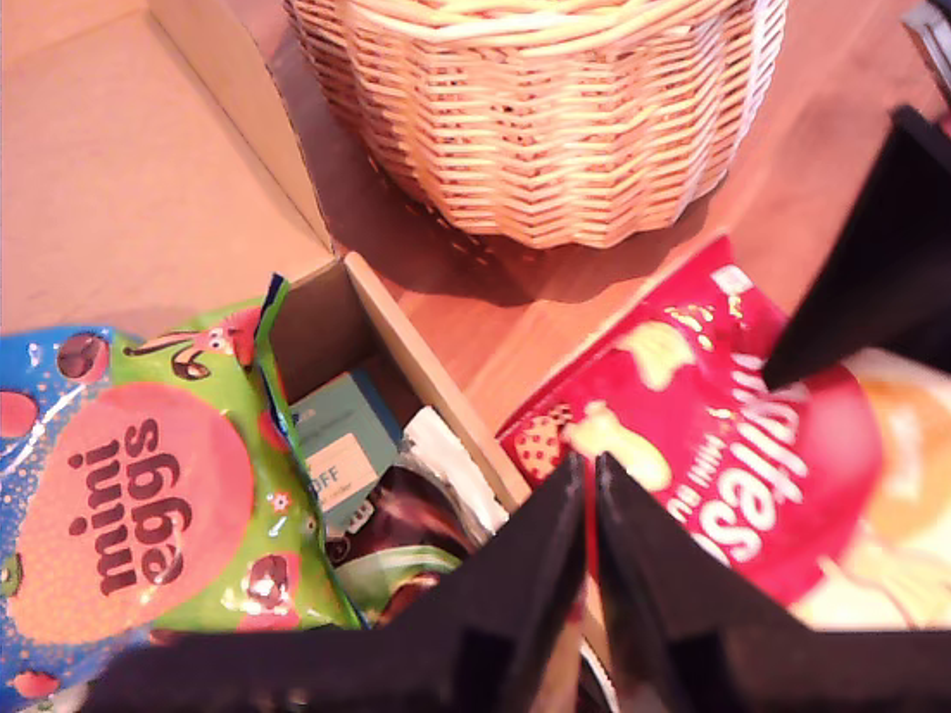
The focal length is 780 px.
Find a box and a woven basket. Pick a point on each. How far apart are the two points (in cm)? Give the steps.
Box: at (157, 187), depth ~ 27.4 cm
Woven basket: at (547, 56), depth ~ 23.0 cm
Offset in the image plane ~ 14.1 cm
Depth offset = 27.4 - 23.0 = 4.4 cm
Distance = sqrt(offset in the image plane**2 + depth offset**2) = sqrt(14.1**2 + 4.4**2) = 14.8 cm
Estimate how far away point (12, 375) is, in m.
0.212
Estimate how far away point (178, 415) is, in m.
0.209
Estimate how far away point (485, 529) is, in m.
0.234
